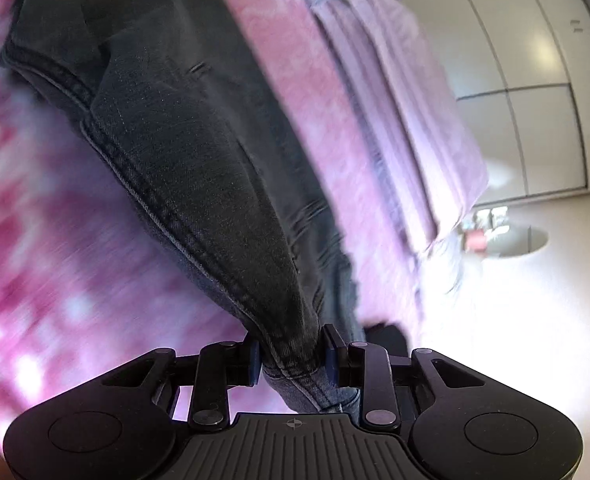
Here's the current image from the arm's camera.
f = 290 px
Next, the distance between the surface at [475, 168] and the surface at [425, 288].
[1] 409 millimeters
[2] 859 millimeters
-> [1] 409 millimeters
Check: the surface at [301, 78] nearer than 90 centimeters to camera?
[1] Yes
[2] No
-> [1] Yes
